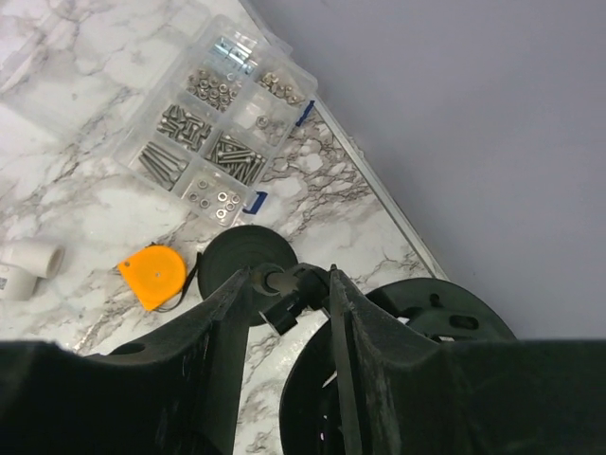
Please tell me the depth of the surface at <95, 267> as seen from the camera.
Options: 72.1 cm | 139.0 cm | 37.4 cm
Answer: 37.4 cm
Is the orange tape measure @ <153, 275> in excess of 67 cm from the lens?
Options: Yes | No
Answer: No
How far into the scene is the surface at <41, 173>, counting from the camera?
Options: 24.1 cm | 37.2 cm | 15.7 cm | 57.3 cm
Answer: 37.2 cm
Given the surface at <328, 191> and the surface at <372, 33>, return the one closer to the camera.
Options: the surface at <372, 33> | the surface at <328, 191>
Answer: the surface at <372, 33>
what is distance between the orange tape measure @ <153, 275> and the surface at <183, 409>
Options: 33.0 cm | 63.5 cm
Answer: 33.0 cm
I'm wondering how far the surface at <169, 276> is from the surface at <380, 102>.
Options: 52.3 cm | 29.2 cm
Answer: 29.2 cm
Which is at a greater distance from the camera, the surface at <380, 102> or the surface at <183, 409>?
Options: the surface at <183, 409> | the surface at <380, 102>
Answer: the surface at <380, 102>
